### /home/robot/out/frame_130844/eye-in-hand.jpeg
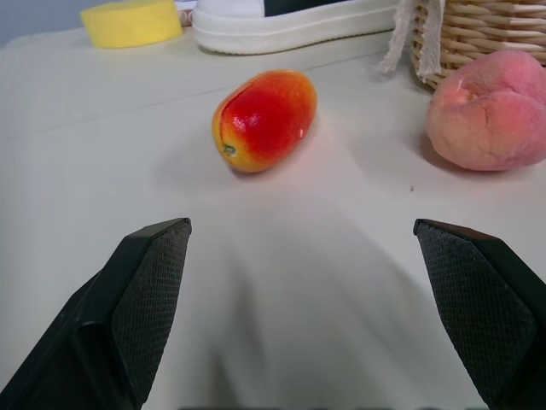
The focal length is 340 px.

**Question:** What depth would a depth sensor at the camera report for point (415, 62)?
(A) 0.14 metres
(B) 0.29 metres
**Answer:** B

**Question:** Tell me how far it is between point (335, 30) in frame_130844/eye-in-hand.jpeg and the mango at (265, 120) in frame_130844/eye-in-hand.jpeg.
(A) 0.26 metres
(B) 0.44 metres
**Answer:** A

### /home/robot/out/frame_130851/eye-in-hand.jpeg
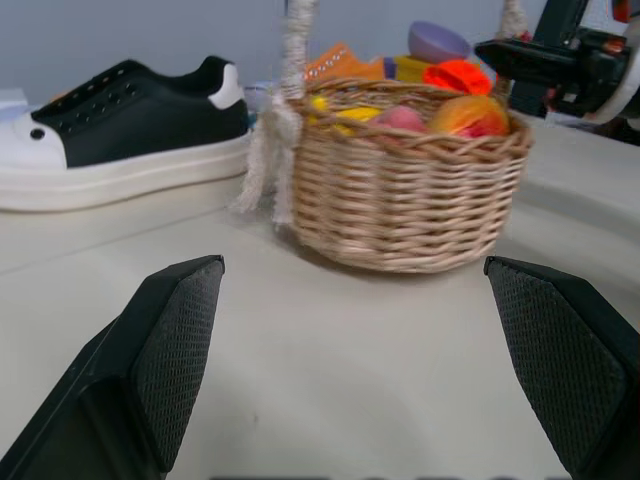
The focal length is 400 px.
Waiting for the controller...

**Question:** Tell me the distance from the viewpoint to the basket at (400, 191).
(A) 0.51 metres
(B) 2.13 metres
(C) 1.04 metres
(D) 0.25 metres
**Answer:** D

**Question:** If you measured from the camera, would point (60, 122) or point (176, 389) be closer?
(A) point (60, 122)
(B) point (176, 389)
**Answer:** B

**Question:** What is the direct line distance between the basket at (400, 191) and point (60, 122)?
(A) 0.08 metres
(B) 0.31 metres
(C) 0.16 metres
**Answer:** B

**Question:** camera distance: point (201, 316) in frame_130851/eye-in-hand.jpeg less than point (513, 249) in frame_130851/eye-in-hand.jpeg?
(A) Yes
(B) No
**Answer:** A

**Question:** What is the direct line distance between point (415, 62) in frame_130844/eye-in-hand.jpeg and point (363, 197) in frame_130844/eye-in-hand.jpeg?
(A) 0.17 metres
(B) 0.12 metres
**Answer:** A

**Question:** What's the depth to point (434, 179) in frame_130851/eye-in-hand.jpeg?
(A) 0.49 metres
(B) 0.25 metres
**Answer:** B

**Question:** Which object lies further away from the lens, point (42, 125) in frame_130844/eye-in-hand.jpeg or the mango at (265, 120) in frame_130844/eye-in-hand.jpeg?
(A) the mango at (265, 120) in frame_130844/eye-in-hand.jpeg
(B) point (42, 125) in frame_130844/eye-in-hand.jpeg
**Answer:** B

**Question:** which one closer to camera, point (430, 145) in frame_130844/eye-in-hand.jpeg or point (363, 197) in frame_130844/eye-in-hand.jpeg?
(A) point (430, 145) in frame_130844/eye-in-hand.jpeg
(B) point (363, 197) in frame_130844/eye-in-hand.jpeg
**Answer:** B

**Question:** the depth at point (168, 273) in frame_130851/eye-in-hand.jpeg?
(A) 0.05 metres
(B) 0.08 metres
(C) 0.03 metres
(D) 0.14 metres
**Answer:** B

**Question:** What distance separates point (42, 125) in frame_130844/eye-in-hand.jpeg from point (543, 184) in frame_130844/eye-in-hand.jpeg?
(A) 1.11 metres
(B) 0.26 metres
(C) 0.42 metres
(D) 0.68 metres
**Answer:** C

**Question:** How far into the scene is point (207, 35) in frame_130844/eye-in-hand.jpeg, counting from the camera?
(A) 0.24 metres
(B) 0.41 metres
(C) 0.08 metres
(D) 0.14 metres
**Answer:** B

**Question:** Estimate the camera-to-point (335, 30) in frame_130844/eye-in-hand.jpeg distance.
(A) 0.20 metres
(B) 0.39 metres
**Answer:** B

